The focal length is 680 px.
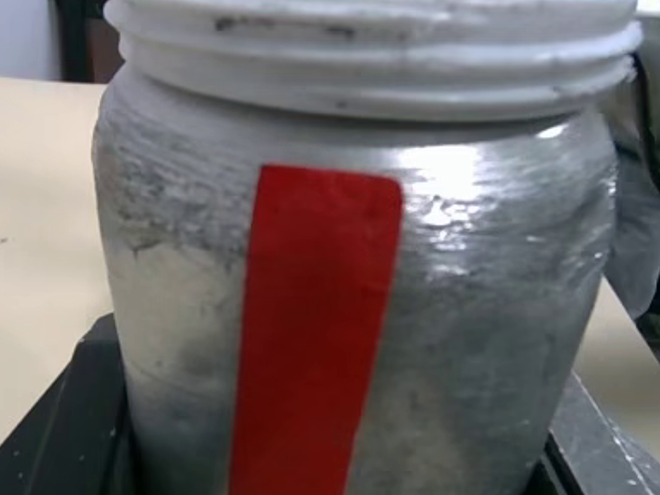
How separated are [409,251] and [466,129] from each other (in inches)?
0.43

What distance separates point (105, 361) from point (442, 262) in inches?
1.51

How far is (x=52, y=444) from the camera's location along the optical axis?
6.1 centimetres

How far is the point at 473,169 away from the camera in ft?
0.18

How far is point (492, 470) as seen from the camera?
61 millimetres

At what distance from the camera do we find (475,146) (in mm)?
56

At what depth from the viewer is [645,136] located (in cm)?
32.6

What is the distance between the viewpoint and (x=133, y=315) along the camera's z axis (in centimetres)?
5.9

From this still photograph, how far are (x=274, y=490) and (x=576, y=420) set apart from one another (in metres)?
0.03

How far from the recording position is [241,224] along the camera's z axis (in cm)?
5.3

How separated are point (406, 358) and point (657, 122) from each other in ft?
1.01

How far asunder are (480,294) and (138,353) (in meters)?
0.03

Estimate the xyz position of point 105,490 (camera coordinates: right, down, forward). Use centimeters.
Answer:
(-2.0, 2.2, 5.8)

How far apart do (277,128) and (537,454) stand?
0.128ft

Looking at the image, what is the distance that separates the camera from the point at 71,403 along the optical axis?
0.07 metres

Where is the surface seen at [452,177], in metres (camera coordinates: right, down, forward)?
(0.009, -0.005, 0.055)

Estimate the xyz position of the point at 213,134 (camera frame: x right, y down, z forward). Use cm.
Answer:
(-0.9, -0.9, 5.4)

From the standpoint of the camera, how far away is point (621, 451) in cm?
6.8
